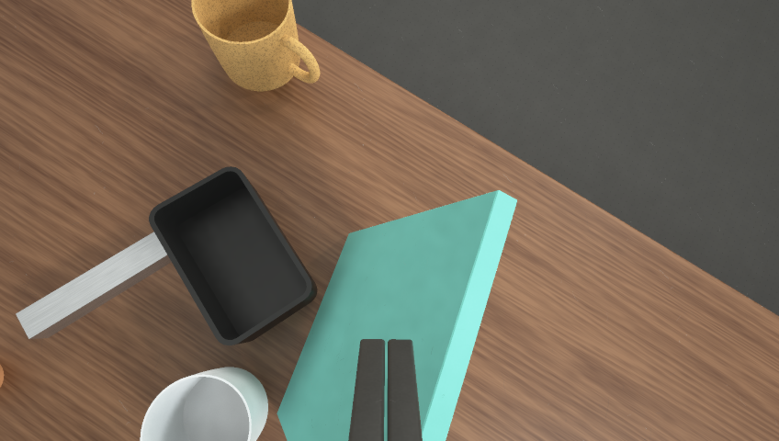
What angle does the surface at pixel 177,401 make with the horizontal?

88 degrees.

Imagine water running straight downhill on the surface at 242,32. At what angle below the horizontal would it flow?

0 degrees.

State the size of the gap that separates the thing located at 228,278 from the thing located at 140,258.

0.6 centimetres.

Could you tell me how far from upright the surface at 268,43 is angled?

0 degrees.

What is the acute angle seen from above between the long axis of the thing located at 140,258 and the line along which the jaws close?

36 degrees.

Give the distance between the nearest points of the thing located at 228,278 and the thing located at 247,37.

9.9 centimetres.

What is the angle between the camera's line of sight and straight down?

14 degrees.

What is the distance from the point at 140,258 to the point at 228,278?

7.4 centimetres.

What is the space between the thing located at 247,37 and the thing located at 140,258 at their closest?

16.3 centimetres.

